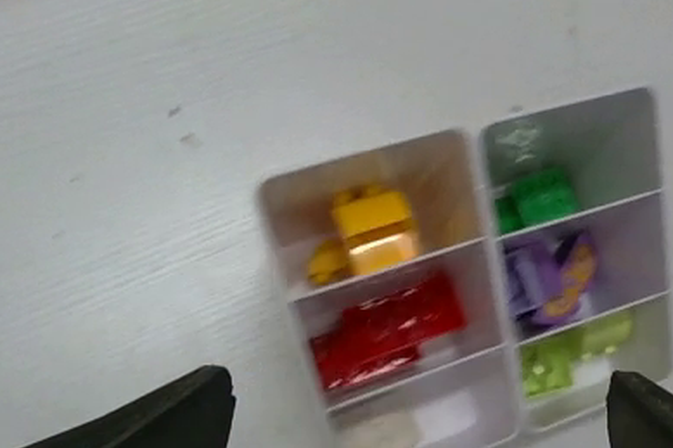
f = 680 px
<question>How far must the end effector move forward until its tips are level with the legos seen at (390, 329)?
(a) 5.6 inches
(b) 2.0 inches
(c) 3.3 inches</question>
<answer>a</answer>
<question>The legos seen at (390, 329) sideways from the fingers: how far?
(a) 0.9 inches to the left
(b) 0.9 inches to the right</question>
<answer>a</answer>
